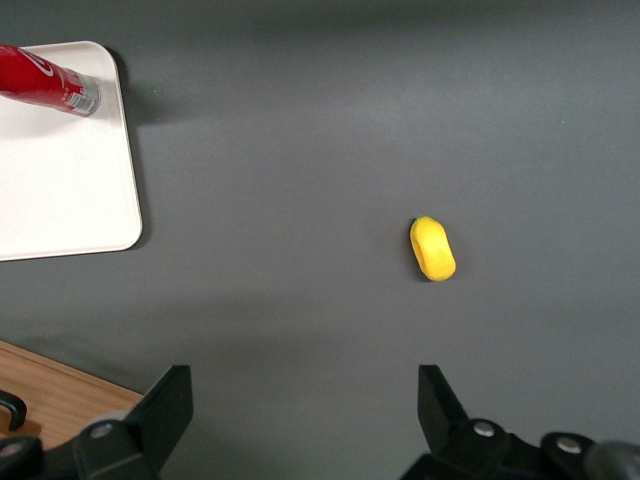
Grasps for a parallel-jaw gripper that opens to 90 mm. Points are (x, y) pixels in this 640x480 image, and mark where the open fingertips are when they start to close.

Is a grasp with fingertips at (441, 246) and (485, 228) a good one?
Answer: No

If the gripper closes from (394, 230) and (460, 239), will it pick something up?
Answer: Yes

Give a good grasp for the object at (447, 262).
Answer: [[406, 255], [451, 240]]

